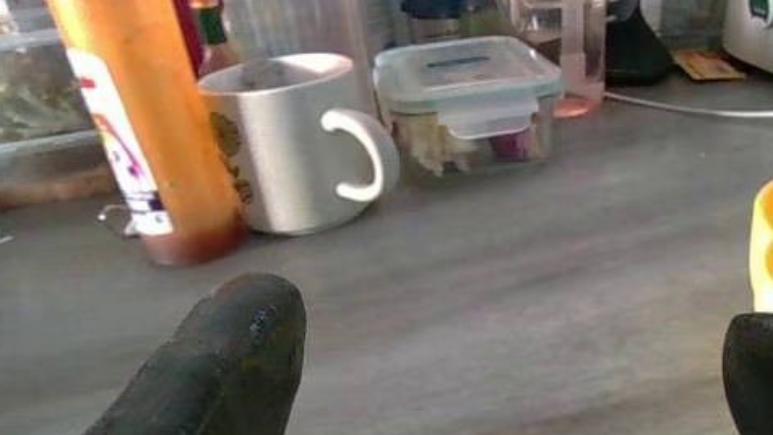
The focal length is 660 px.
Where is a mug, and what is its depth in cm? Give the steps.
Position in the image: (306, 151)
Opposite edges: (227, 165), (371, 115)
Size in pixels = sqrt((371 - 227)**2 + (165 - 115)**2) = 152 px
True size ~ 8.1 cm
Distance = focal length * true size / size in pixels = 660 * 8.1 / 152 = 35.2 cm
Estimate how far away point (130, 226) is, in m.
0.39
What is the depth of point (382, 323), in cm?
28.0
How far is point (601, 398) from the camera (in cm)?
22.6
